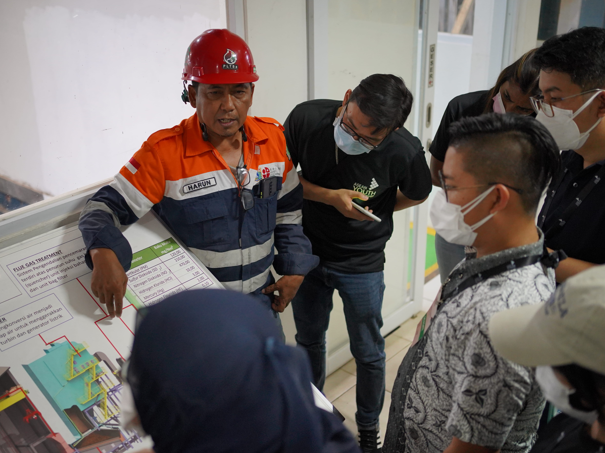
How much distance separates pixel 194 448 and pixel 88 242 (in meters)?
0.96

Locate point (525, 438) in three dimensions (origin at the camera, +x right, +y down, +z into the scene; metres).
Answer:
(0.53, 0.51, 1.25)

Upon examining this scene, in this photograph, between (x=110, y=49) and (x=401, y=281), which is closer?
(x=110, y=49)

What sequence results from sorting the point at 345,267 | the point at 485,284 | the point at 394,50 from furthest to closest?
1. the point at 394,50
2. the point at 345,267
3. the point at 485,284

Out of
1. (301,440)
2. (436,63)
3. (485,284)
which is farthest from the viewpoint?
(436,63)

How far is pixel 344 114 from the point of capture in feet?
6.51

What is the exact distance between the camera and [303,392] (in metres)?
0.70

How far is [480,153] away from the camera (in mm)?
1199

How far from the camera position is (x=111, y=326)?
4.62 ft

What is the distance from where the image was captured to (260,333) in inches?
27.0

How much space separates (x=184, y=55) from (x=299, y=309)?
1.24 m

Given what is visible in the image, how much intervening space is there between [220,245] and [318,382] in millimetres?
1075

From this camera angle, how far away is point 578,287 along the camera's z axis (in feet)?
2.61

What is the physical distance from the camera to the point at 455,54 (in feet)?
16.3

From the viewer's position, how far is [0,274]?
1376mm

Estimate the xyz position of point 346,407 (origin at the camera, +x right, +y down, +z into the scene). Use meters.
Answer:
(0.23, 0.97, 2.73)

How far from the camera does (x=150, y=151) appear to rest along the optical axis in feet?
5.29

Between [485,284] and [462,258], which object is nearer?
[485,284]

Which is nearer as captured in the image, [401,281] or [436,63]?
[401,281]

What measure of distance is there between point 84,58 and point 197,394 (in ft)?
5.26

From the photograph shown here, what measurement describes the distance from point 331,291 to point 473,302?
1224mm

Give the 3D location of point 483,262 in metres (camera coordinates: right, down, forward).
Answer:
(0.42, 0.08, 1.19)

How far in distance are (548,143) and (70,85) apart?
1.57 metres
